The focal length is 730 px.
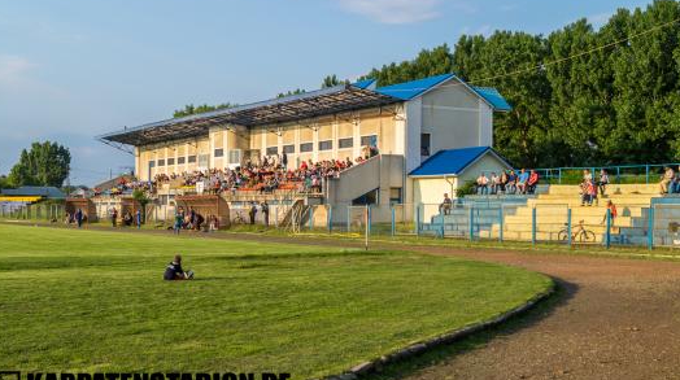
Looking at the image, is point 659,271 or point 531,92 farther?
point 531,92

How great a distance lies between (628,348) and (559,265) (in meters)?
14.0

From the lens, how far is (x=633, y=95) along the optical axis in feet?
179

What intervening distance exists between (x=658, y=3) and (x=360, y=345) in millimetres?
54520

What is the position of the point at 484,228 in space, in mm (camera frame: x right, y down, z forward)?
(7421, 1996, 37141)

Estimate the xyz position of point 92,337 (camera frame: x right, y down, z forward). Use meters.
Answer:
(-3.15, 1.89, 9.33)

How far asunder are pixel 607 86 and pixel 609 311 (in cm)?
4874

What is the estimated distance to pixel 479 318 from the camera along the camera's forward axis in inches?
461

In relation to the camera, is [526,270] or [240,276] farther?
[526,270]

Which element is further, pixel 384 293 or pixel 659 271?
pixel 659 271

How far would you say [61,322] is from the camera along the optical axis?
10284 millimetres

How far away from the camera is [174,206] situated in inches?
2453

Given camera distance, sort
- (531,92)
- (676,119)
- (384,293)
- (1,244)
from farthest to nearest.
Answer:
(531,92) > (676,119) > (1,244) > (384,293)

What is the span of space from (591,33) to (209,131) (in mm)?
36334

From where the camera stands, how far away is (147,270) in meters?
18.1

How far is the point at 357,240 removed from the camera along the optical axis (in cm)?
3893

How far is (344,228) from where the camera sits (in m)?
46.0

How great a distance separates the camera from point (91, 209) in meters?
71.2

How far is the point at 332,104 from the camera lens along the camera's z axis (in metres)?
55.7

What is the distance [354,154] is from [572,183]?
16948 millimetres

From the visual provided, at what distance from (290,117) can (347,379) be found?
2167 inches

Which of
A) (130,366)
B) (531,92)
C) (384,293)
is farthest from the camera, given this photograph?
(531,92)

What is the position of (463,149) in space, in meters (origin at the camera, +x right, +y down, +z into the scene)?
(8.99, -2.92, 52.61)
